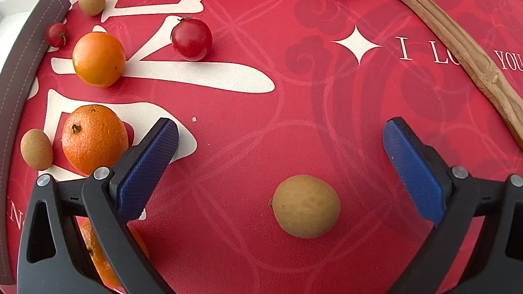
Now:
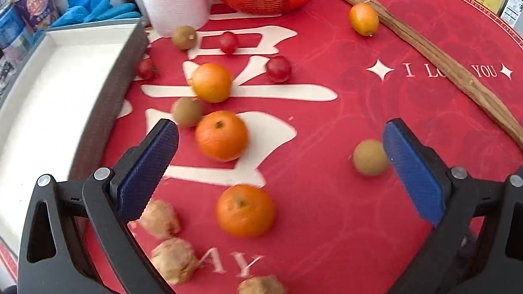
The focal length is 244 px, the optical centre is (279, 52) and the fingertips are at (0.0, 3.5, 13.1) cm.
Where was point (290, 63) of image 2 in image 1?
[210, 29]
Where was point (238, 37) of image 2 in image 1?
out of view
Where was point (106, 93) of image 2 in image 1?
[11, 70]
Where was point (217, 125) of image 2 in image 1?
[75, 128]
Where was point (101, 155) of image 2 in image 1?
[11, 142]
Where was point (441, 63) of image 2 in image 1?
[454, 43]
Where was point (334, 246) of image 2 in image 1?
out of view
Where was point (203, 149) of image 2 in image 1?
[69, 160]
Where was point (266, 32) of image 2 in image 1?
out of view
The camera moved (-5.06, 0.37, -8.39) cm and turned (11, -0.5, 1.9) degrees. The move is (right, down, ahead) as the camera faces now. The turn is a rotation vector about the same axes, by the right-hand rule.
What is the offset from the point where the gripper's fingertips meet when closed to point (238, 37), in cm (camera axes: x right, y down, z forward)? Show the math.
In image 1: out of view, so can't triangulate
Estimated depth ≈ 26.8 cm
Right of the camera = (x − centre x) × depth ÷ focal length = (238 − 279) × 26.8 ÷ 244 = -4.5 cm
Down from the camera = (y − centre y) × depth ÷ focal length = (37 − 52) × 26.8 ÷ 244 = -1.6 cm
From the fingertips = (right, down, depth) − fingertips = (-4.5, -1.6, 26.8) − (0.0, 3.5, 13.1) = (-4.5, -5.1, 13.7) cm
Between the fingers? no
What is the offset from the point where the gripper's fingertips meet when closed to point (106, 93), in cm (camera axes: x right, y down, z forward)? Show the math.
In image 1: (11, 70)
Lens distortion: too large to triangulate
Estimated depth ≈ 17.3 cm
Right of the camera ≈ -15.2 cm
Down from the camera ≈ 3.6 cm
From the fingertips = (right, down, depth) − fingertips = (-15.2, 3.6, 17.3) − (0.0, 3.5, 13.1) = (-15.2, 0.1, 4.2) cm
Between the fingers? no
